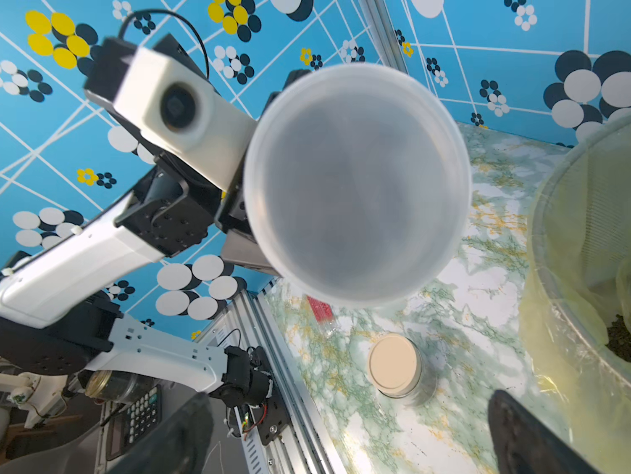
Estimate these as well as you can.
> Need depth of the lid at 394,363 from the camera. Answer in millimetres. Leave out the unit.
404
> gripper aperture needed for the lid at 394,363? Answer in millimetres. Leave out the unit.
77
